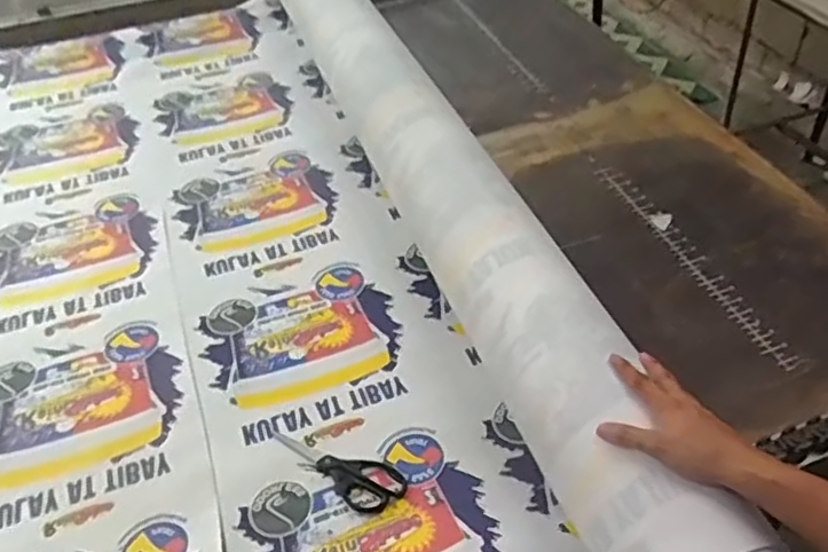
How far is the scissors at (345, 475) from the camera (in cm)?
89.0
